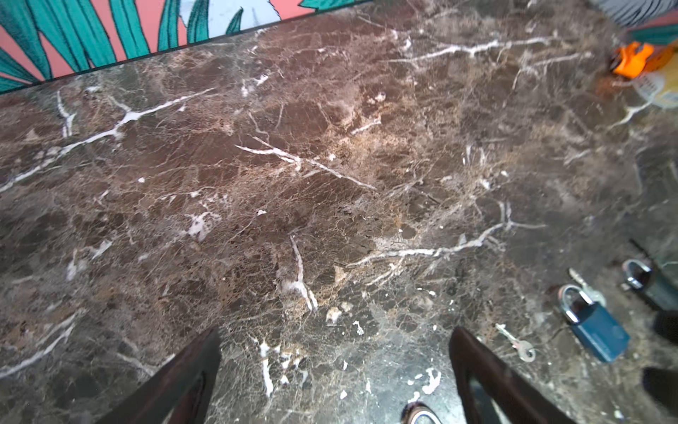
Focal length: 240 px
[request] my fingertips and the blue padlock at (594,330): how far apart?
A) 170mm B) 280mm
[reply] B
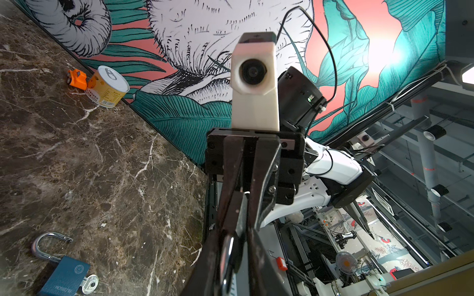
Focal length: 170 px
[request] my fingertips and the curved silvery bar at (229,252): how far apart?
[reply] 16mm
